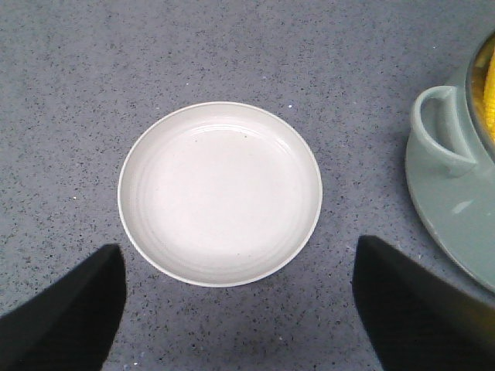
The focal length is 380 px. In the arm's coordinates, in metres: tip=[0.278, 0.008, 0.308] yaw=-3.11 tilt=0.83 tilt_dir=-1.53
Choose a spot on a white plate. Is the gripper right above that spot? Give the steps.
White plate: pixel (220, 192)
Spot straight below the gripper: (232, 326)
Offset right in the picture ≈ -0.014 m
Offset up in the picture ≈ 0.123 m
Picture right, in the arm's axes = (cos(yaw), sin(yaw)) = (cos(-3.11), sin(-3.11)) = (-1.000, -0.032)
Picture up, in the arm's axes = (-sin(yaw), cos(yaw)) = (0.032, -1.000)
Move = offset right * picture right + offset up * picture up = -0.014 * (-1.000, -0.032) + 0.123 * (0.032, -1.000) = (0.018, -0.123) m
New position = tip + move = (0.278, 0.008) + (0.018, -0.123) = (0.296, -0.115) m
Distance to move = sqrt(0.018^2 + (-0.123)^2) = 0.124 m
Lined up (within 0.02 m)? 0.124 >= 0.02, so no
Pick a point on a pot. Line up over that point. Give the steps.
Pot: pixel (451, 147)
Spot straight below the gripper: (232, 326)
Offset right in the picture ≈ 0.163 m
Offset up in the picture ≈ 0.120 m
Picture right, in the arm's axes = (cos(yaw), sin(yaw)) = (cos(-3.11), sin(-3.11)) = (-1.000, -0.032)
Picture up, in the arm's axes = (-sin(yaw), cos(yaw)) = (0.032, -1.000)
Move = offset right * picture right + offset up * picture up = 0.163 * (-1.000, -0.032) + 0.120 * (0.032, -1.000) = (-0.159, -0.125) m
New position = tip + move = (0.278, 0.008) + (-0.159, -0.125) = (0.119, -0.117) m
Distance to move = sqrt((-0.159)^2 + (-0.125)^2) = 0.202 m
Lined up before moving (within 0.02 m)? 0.202 >= 0.02, so no
